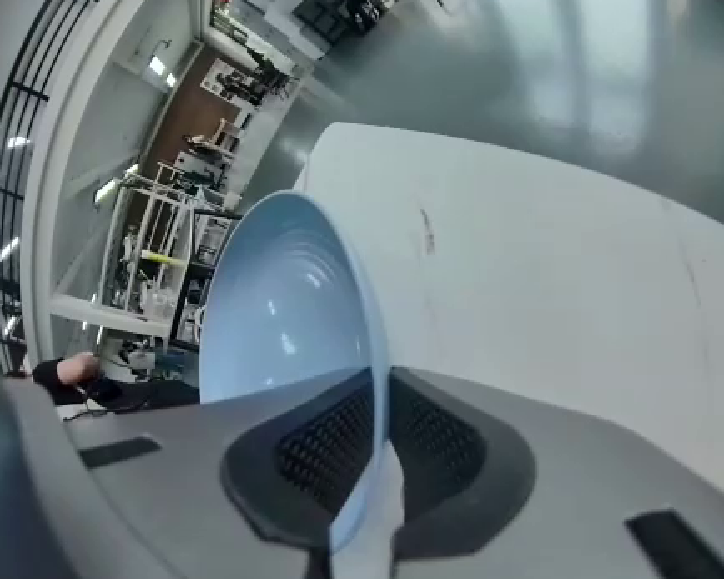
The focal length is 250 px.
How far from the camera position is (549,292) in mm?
104

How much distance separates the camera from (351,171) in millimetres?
235

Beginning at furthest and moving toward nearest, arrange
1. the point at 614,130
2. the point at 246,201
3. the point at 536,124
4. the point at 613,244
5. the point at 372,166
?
the point at 246,201 > the point at 536,124 > the point at 614,130 > the point at 372,166 > the point at 613,244

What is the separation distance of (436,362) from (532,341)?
0.184 feet

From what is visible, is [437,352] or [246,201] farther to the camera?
[246,201]

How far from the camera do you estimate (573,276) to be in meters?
0.096

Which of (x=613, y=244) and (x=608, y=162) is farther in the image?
(x=608, y=162)

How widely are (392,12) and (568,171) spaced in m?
3.220

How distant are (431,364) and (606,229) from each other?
0.391 feet

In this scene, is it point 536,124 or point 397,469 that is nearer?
point 397,469

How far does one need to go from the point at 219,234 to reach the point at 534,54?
472.6cm

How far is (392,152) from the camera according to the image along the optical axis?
0.197 m

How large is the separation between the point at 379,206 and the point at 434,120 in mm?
1339

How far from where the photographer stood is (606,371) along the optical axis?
3.22 inches

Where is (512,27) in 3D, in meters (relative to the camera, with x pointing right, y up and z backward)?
(0.826, 1.460, -0.809)

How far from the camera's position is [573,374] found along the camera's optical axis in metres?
0.092

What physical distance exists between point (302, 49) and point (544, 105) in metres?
3.692

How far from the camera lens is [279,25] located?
89.88 inches

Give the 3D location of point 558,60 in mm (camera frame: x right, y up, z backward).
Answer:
(883, 1022, -658)

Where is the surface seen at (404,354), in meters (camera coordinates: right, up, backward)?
(0.027, -0.042, -0.161)

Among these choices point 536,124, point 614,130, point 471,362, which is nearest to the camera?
point 471,362

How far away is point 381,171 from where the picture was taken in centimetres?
20.3

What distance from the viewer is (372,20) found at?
180.8 cm
